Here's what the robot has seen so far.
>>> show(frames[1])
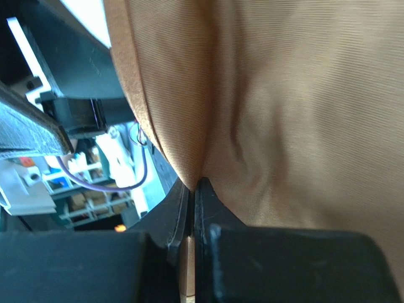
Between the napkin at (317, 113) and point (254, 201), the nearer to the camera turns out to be the napkin at (317, 113).
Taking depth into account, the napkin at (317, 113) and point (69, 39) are 13.9 cm apart.
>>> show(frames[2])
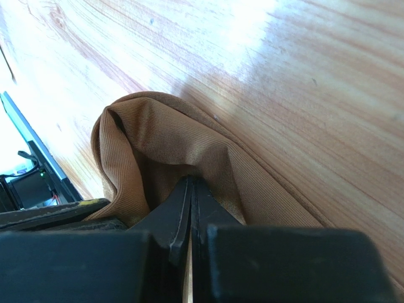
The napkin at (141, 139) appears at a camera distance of 13.5 cm.
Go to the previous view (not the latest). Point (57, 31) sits 15.3 cm from the camera.
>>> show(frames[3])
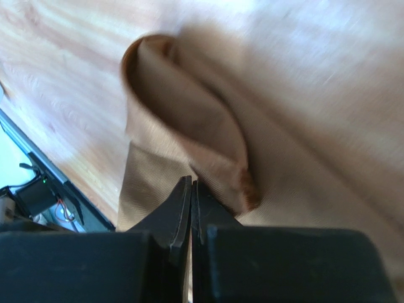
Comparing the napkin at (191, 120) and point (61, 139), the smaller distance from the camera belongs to the napkin at (191, 120).
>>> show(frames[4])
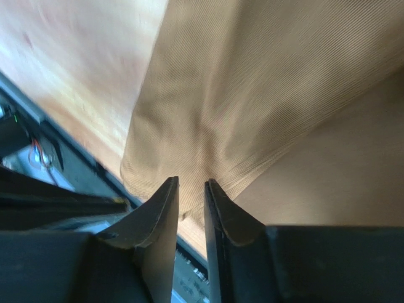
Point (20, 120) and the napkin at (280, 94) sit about 46.4 cm from each other.
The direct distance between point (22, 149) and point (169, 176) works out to 36.3 cm.
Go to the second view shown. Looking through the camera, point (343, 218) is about 9.8 cm away.
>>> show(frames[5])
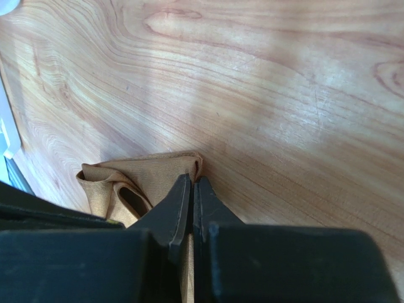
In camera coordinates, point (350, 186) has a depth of 10.1 cm.
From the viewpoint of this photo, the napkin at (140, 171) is 19.0 cm away.
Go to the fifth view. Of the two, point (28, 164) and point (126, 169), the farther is point (28, 164).
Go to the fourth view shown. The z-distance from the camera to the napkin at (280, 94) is 12.8 cm.
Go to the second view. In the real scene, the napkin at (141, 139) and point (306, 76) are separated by 8.2 cm, point to point.
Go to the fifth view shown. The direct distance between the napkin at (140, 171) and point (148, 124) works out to 3.4 cm.
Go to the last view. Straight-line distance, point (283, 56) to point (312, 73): 1.3 cm.
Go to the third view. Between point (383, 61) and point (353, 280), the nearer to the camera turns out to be point (353, 280).
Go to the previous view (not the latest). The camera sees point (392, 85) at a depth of 9.8 cm.
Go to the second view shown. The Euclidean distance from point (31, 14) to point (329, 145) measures 29.9 cm.
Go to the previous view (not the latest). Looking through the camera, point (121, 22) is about 17.2 cm away.
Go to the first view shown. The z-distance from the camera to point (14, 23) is 16.5 cm.
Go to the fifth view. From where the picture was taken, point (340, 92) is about 9.5 cm away.
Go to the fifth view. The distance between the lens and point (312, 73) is 10.0 cm.
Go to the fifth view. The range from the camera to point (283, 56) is 10.6 cm.
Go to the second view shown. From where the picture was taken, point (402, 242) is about 8.7 cm away.
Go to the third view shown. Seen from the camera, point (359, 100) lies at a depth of 9.0 cm.
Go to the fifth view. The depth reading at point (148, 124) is 18.3 cm.
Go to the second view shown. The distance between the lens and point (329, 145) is 9.1 cm.
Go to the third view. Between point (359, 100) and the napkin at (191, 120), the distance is 7.1 cm.
